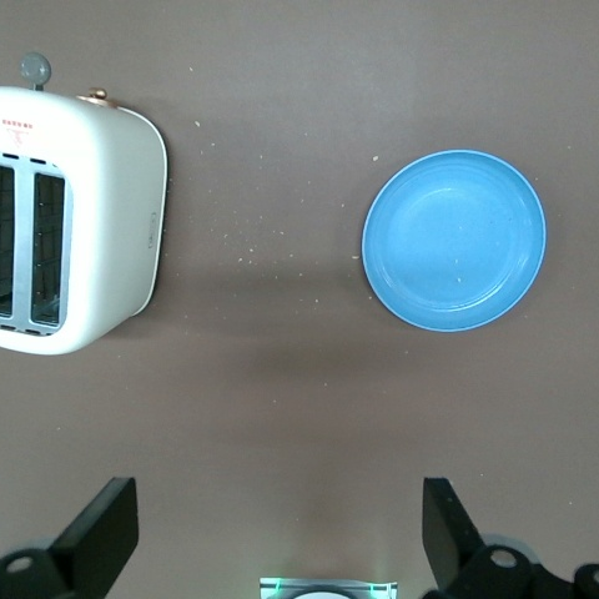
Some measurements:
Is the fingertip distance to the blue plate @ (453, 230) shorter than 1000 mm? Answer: yes
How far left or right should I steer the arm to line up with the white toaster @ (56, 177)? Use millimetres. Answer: 199 mm left
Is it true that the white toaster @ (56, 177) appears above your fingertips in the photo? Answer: yes
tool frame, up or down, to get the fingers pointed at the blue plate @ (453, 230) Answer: up
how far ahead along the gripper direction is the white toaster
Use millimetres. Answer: 240 mm
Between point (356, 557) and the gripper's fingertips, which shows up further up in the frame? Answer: the gripper's fingertips
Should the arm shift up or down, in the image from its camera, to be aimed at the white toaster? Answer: up
